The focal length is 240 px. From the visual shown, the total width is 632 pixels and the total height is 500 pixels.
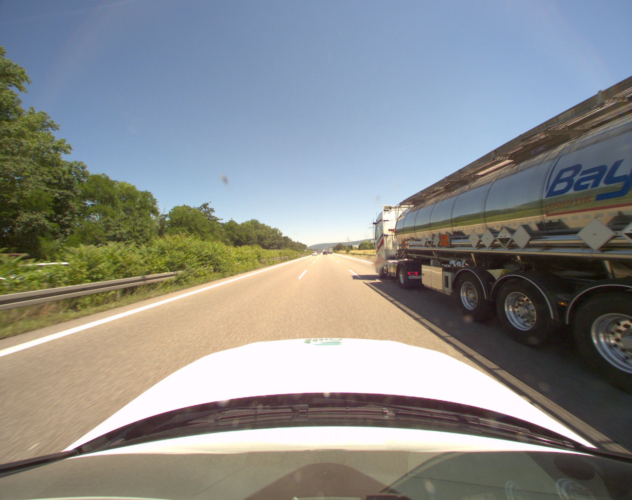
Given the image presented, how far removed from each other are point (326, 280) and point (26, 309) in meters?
10.1

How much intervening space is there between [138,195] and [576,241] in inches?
2441

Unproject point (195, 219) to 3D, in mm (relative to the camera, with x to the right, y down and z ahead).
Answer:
(-30689, -7124, 58021)

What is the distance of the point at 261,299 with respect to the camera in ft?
25.2

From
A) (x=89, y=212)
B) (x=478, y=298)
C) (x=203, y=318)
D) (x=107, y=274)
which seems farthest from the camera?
(x=89, y=212)

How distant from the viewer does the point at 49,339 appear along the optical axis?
4332 millimetres

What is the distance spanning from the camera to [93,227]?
31416mm

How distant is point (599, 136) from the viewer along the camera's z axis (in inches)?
133

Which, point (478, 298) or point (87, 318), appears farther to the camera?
point (87, 318)

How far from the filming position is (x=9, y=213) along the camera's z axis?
26.0 m

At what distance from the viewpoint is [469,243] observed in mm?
5253

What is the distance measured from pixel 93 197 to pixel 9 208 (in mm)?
18525

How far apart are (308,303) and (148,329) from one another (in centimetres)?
382

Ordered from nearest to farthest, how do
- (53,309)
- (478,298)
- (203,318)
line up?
(478,298) < (203,318) < (53,309)

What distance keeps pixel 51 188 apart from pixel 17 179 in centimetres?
769

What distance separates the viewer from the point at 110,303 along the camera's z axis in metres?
7.40

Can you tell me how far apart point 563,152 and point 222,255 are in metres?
15.1

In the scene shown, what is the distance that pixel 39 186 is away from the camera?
80.4ft

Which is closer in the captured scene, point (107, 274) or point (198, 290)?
point (107, 274)

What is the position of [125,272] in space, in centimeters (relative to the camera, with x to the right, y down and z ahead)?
(-714, 87, 868)

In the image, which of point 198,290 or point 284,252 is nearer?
point 198,290

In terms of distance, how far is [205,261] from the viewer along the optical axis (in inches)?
534

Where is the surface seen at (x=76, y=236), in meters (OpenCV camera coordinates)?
(-33.53, -1.66, 32.52)
